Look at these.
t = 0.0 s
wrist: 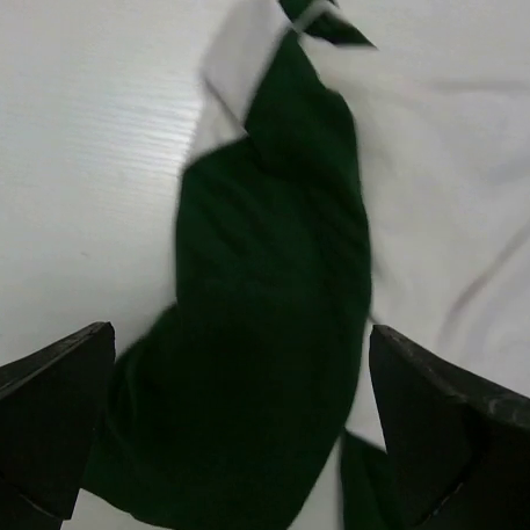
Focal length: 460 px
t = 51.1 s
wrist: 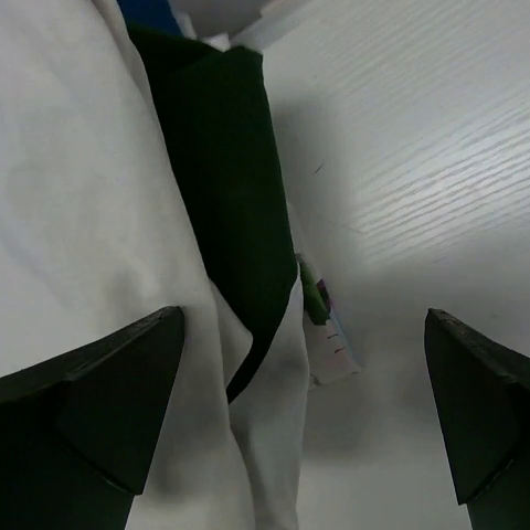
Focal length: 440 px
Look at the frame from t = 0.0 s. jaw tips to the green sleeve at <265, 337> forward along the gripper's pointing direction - 74 mm
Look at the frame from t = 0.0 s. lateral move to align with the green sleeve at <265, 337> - Right 11 mm
